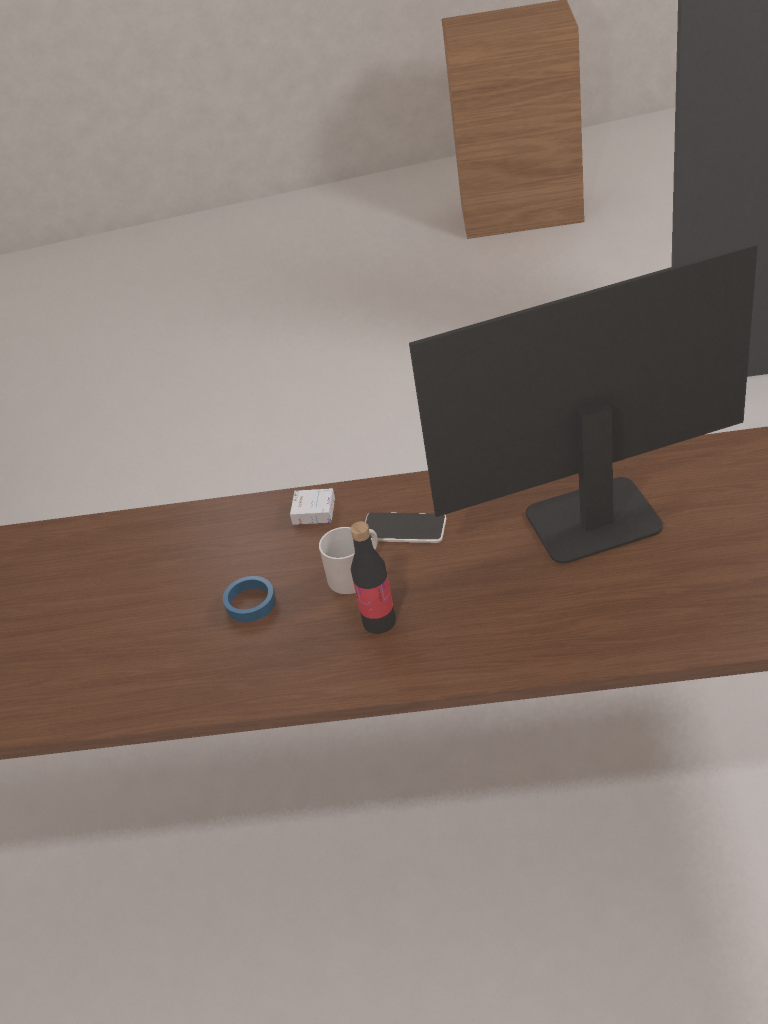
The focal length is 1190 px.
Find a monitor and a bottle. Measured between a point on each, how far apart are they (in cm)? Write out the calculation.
Monitor: at (586, 396), depth ≈ 202.8 cm
Bottle: at (371, 583), depth ≈ 201.2 cm
Offset in the image plane ≈ 48.7 cm
Depth offset = 202.8 − 201.2 = 1.6 cm
Distance = √(offset in the image plane² + depth offset²) = √(48.7² + 1.6²) = 48.7 cm
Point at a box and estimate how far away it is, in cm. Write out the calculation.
Pixel: (312, 506)
Edges: (291, 507), (333, 505)
Size in the image = √((333 − 291)² + (507 − 505)²) = 42 px
Physical size ≈ 8.6 cm
Depth = focal length × physical size / size in the image = 1190 × 8.6 / 42 = 243.7 cm
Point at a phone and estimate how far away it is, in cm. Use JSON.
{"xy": [407, 527], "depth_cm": 227.8}
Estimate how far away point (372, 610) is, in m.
2.056
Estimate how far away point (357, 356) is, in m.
3.827
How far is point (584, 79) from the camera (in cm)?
467.1
